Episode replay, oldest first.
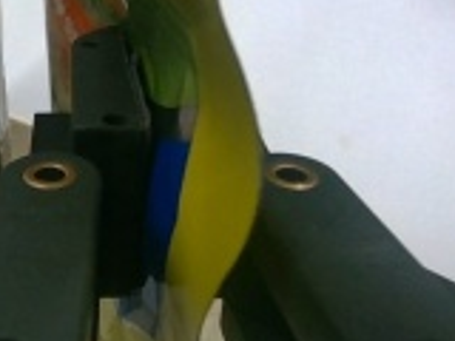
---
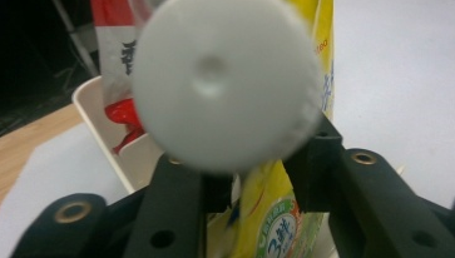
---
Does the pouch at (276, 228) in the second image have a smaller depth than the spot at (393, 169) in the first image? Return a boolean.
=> true
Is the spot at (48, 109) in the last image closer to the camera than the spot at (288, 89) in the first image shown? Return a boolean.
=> false
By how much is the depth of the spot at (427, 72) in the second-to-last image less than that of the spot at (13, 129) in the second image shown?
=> 1151 mm
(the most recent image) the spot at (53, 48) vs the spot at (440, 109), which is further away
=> the spot at (53, 48)
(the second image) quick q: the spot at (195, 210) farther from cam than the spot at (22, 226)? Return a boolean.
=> false
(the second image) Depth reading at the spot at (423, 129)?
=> 276 mm
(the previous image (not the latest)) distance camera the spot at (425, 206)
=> 321 mm
